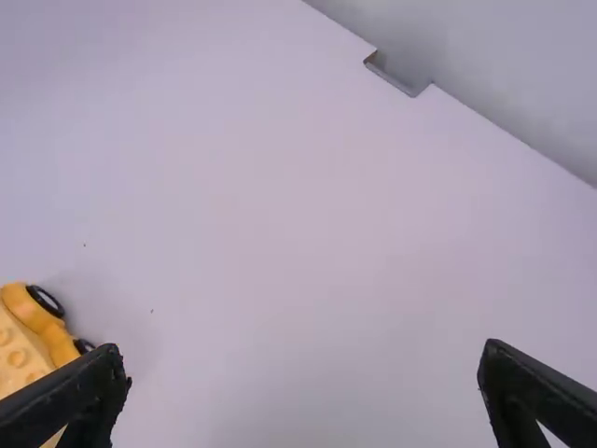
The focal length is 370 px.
Checking: how far is the point at (157, 213) from my camera right now? A rough figure will do. Write numbers in words. twenty-seven centimetres
In this picture, how far from the camera is the point at (71, 295)? A rough figure will do. Write numbers in words. twenty-four centimetres
Estimate the distance between the camera and the point at (252, 20). A rough figure will do. Write numbers in words. thirty-seven centimetres
Now find how far the point at (62, 193) is from the point at (32, 419). A rough figure will do. Write numbers in words. twenty-five centimetres
Which has the larger distance to the camera, the point at (62, 193) or the point at (341, 371)? the point at (62, 193)
